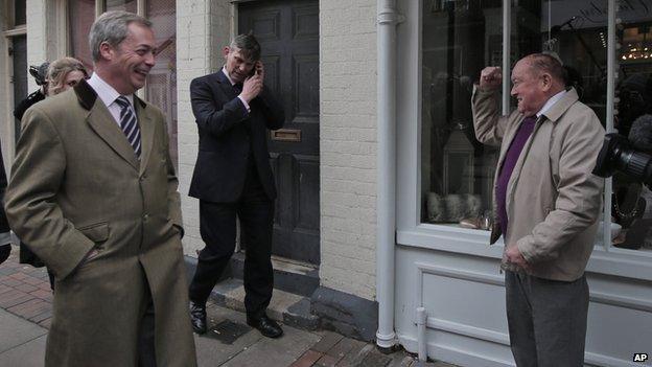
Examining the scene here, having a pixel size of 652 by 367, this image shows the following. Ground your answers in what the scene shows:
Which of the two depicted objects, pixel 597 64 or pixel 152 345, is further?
pixel 597 64

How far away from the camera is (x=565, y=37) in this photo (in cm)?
318

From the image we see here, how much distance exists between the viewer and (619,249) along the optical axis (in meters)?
2.94

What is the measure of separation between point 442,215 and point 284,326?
1425mm

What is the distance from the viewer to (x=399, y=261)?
3.62m

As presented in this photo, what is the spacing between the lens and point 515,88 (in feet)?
8.43

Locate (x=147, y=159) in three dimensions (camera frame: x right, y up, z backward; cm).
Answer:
(-72, 10, -222)

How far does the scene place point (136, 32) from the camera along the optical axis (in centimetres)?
218

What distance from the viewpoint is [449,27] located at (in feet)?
11.9

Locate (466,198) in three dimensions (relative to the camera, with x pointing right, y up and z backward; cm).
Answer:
(93, -10, -362)

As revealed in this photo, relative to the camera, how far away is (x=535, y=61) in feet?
8.15

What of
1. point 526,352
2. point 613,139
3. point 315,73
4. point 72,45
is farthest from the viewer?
point 72,45

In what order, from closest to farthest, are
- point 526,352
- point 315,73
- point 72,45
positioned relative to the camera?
point 526,352 → point 315,73 → point 72,45

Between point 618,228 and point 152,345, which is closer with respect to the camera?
point 152,345

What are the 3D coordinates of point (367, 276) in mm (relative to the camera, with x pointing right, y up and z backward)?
(286, -644, -3793)

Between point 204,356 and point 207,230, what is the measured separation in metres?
0.83

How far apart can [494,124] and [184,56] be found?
273cm

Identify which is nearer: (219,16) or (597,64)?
(597,64)

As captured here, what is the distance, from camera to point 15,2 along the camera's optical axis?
268 inches

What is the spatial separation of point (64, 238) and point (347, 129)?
2.18m

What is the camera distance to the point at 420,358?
11.6 ft

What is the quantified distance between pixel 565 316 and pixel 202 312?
247 centimetres

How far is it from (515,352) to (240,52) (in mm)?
2397
